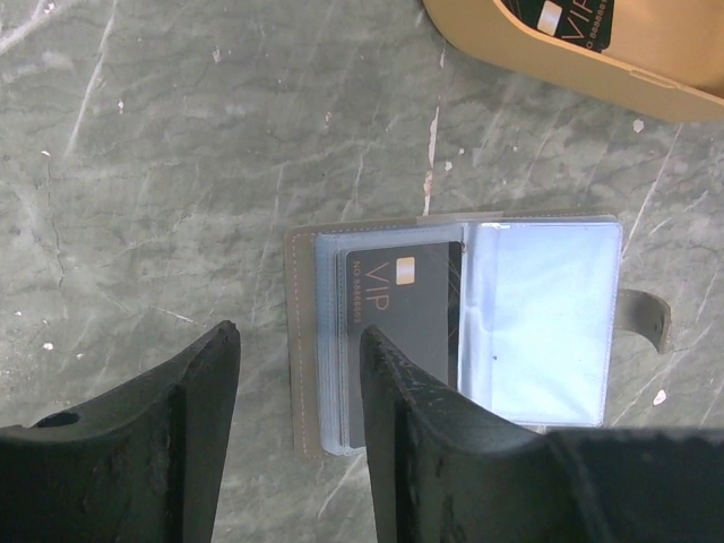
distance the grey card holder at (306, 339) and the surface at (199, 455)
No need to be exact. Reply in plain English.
The vector from the grey card holder at (306, 339) to the surface at (199, 455) has a length of 11 cm.
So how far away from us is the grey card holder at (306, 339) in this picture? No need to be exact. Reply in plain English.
The distance from the camera to the grey card holder at (306, 339) comes out to 21 cm.
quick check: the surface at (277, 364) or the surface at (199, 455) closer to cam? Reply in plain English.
For the surface at (277, 364) versus the surface at (199, 455), closer to the camera is the surface at (199, 455).
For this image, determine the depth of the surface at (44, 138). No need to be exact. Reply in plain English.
The surface at (44, 138) appears at a camera distance of 15 cm.
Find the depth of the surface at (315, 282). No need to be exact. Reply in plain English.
The surface at (315, 282) sits 20 cm from the camera.
